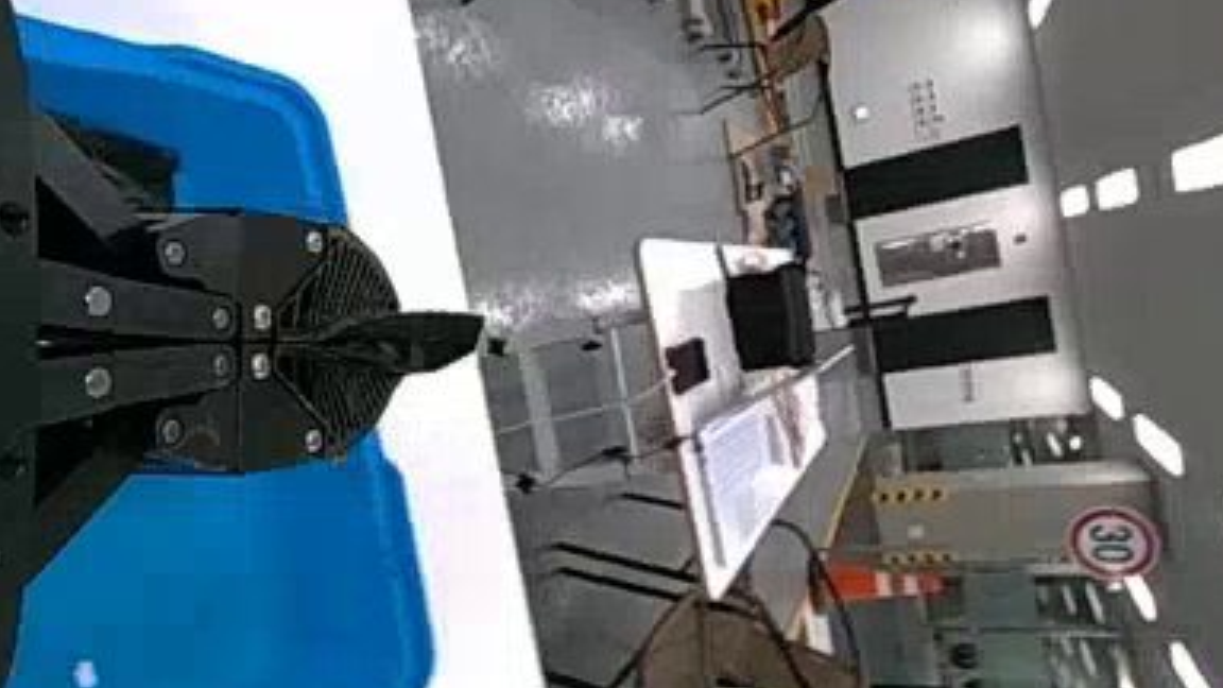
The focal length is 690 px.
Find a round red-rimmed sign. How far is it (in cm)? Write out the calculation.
Location: (1113, 543)
Edges: (1114, 508), (1114, 581)
Span in the image = 581 - 508 = 73 px
Actual span: about 46.5 cm
Distance = focal length * actual span / span in the image = 690 * 46.5 / 73 = 439.5 cm
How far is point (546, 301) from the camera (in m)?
2.19
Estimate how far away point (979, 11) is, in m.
7.78
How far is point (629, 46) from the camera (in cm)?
323.5
